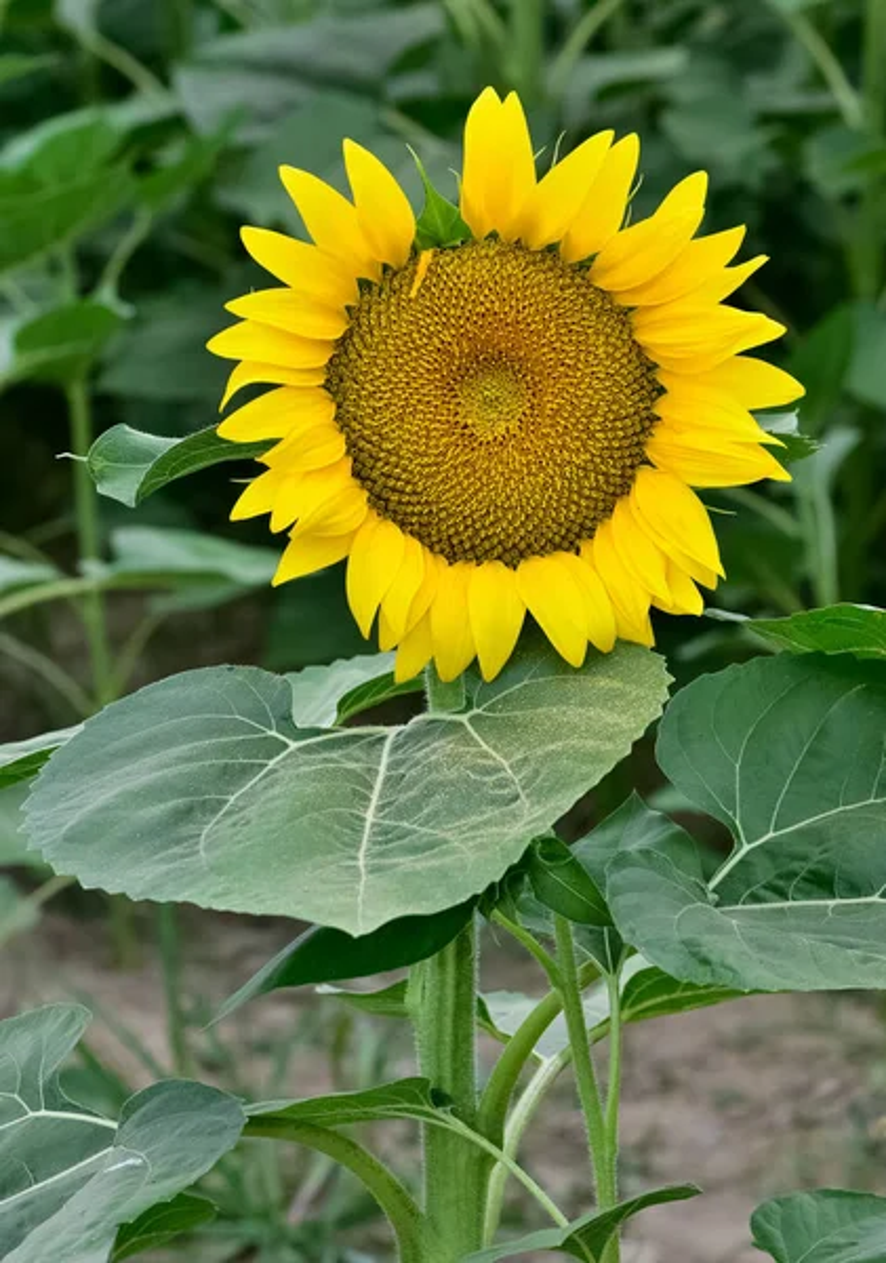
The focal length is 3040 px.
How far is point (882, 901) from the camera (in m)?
0.925
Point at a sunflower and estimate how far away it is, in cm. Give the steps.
Pixel: (504, 396)
Edge pixels: (230, 379), (794, 396)
Span in the image = sqrt((794 - 230)**2 + (396 - 379)**2) = 564 px
Actual span ~ 17.3 cm
Depth = focal length * actual span / span in the image = 3040 * 17.3 / 564 = 93.2 cm
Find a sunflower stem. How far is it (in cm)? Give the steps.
Pixel: (459, 1085)
Edge pixels: (447, 950), (455, 1261)
Span in the image = sqrt((455 - 447)**2 + (1261 - 950)**2) = 311 px
Actual span ~ 10.0 cm
Depth = focal length * actual span / span in the image = 3040 * 10.0 / 311 = 97.7 cm
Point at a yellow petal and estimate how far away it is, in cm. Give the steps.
Pixel: (495, 165)
Edge pixels: (493, 230), (497, 95)
Span in the image = sqrt((497 - 493)**2 + (230 - 95)**2) = 135 px
Actual span ~ 4.1 cm
Depth = focal length * actual span / span in the image = 3040 * 4.1 / 135 = 92.3 cm
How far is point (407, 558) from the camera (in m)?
0.935
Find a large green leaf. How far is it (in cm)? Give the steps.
Pixel: (331, 790)
Edge pixels: (34, 828), (640, 733)
Span in the image = sqrt((640 - 34)**2 + (828 - 733)**2) = 613 px
Actual span ~ 18.0 cm
Depth = focal length * actual span / span in the image = 3040 * 18.0 / 613 = 89.3 cm
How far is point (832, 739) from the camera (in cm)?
94.8
